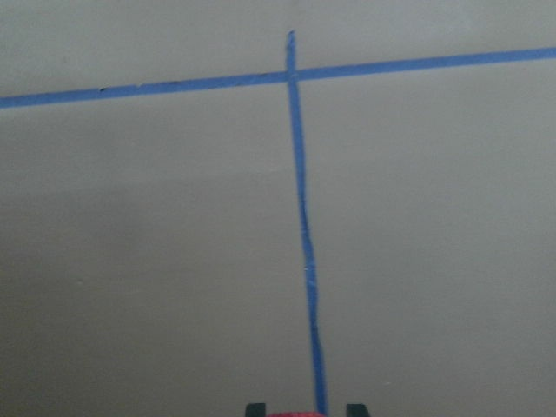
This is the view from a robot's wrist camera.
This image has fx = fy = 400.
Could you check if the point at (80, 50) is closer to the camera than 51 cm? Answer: Yes.
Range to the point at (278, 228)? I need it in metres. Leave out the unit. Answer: 0.350
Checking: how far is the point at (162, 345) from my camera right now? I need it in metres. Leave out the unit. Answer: 0.343
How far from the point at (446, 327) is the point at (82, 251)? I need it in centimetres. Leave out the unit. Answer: 32.0
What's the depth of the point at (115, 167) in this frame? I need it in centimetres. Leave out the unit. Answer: 34.8
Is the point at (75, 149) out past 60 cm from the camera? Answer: No.
